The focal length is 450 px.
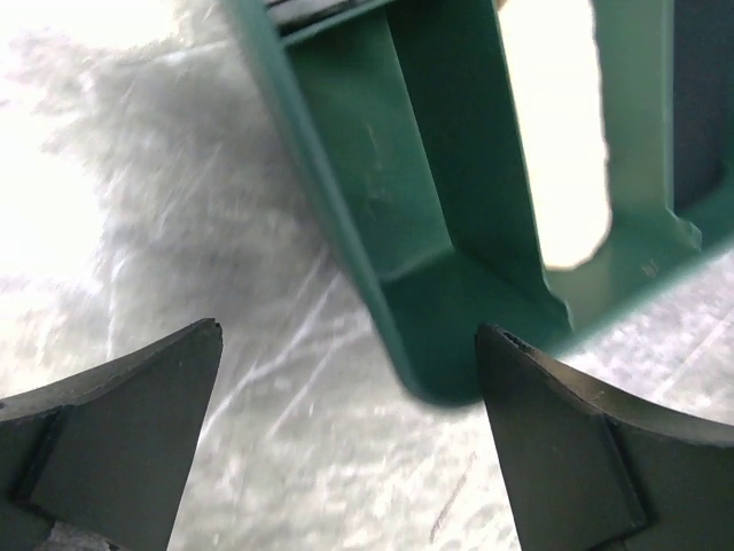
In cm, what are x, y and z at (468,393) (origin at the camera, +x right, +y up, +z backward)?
(3.3, -3.6, -14.2)

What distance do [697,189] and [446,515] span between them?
24.6 cm

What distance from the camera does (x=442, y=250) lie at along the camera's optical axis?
0.667ft

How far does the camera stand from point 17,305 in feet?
0.525

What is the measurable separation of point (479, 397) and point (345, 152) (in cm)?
10.6

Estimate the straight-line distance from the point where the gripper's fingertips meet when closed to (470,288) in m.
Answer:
0.058

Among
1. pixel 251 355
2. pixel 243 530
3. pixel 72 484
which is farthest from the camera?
pixel 243 530

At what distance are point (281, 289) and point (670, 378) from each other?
12.54 inches

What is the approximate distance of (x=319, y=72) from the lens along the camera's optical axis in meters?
0.165

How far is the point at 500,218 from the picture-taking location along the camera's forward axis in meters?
0.159

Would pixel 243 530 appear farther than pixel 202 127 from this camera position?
Yes

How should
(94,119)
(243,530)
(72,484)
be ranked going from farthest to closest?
(243,530) > (94,119) > (72,484)

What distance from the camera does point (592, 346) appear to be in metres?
0.292

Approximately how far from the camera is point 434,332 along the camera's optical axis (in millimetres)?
166

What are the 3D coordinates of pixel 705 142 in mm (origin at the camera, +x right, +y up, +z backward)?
(135, 53, -175)

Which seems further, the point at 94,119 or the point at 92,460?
the point at 94,119

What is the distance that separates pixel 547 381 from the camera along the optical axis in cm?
9.5

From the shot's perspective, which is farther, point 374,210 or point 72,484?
point 374,210

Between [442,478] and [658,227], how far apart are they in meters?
0.198

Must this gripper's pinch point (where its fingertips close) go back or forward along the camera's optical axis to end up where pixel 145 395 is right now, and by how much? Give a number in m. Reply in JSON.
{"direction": "back", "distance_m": 0.050}

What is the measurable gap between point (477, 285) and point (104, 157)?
0.144m

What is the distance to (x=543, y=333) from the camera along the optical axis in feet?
0.507

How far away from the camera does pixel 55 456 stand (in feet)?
0.234

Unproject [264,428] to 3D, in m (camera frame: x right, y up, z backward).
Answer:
(-0.050, -0.074, -0.220)

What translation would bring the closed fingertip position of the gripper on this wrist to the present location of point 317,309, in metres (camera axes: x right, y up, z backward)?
(-0.016, 0.003, -0.057)

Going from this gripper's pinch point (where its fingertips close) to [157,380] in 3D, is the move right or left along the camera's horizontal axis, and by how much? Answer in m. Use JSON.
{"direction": "left", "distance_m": 0.043}

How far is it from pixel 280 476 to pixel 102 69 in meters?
0.200
